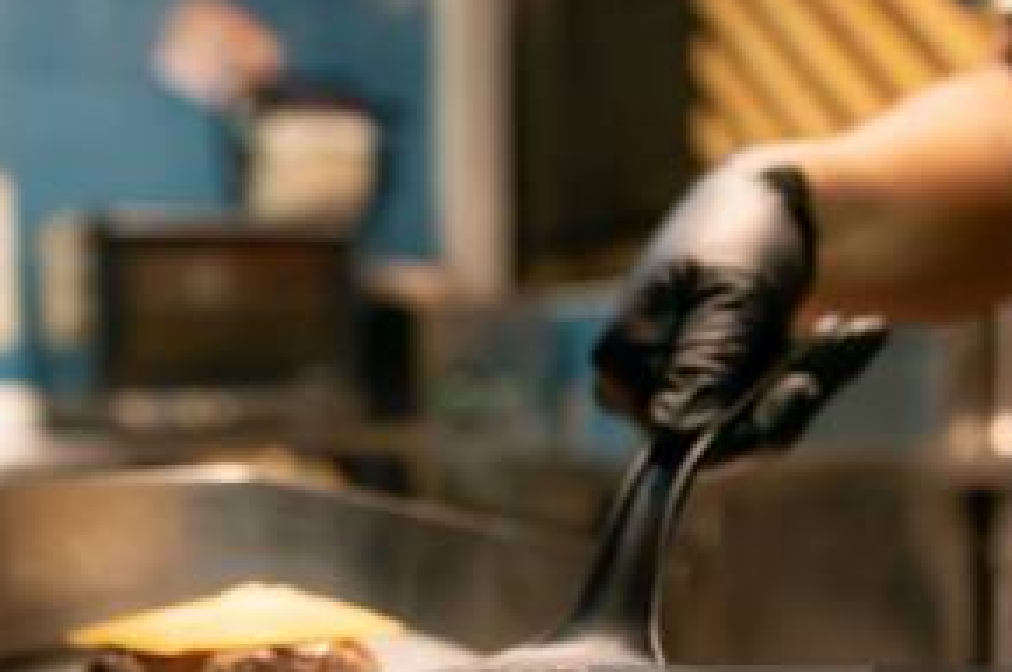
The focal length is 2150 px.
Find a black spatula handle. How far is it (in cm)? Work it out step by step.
Pixel: (670, 484)
Opposite edges: (555, 652), (849, 320)
Apparent size = √((849 - 555)² + (652 - 320)²) = 443 px
Real size ≈ 12.4 cm
Distance from the camera = focal length × real size / apparent size = 2150 × 12.4 / 443 = 60.2 cm
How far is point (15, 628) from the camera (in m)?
0.749
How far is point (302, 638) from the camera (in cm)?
63.3
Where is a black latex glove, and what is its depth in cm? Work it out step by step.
Pixel: (712, 299)
Opposite edges: (639, 418), (789, 169)
Apparent size = √((789 - 639)² + (418 - 169)²) = 291 px
Real size ≈ 9.0 cm
Distance from the camera = focal length × real size / apparent size = 2150 × 9.0 / 291 = 66.5 cm
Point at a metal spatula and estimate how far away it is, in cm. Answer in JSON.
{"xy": [611, 586], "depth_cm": 59.3}
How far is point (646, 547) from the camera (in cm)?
58.7
